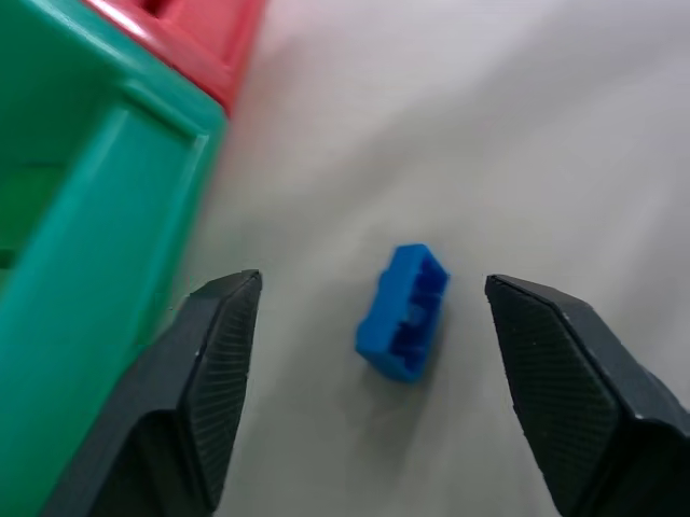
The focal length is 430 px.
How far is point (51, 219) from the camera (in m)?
0.095
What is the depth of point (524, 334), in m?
0.081
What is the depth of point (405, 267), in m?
0.114
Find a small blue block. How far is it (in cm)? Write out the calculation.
Pixel: (403, 313)
Endpoints: (383, 373), (422, 245)
Size in pixels = √((422 − 383)² + (373 − 245)²) = 134 px
True size ≈ 3.6 cm
Depth = focal length × true size / size in pixels = 430 × 3.6 / 134 = 11.6 cm
